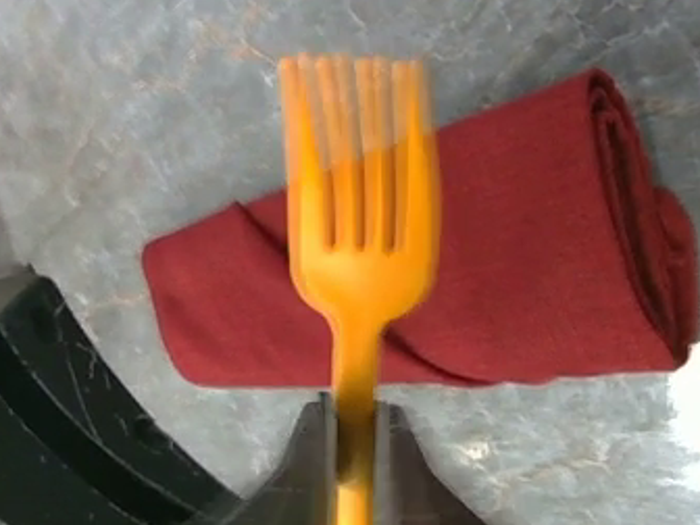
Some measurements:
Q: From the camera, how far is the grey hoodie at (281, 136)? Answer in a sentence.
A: I can't answer that: there isn't a grey hoodie in the photo.
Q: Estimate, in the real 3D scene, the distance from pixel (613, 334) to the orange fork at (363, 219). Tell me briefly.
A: Looks like 147 mm.
